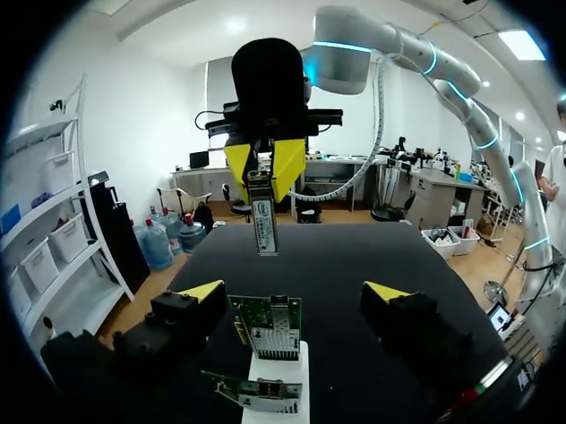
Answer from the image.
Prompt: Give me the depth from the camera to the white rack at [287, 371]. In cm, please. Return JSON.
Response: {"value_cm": 18.5}

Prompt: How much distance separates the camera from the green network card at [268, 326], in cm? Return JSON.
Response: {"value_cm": 16.4}

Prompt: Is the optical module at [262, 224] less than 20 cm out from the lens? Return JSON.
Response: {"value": true}

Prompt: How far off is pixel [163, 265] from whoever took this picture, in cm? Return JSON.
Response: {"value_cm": 148.8}

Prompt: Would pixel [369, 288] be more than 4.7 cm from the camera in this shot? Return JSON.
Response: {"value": true}

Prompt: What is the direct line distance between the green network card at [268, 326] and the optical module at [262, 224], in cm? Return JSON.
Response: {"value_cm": 11.1}

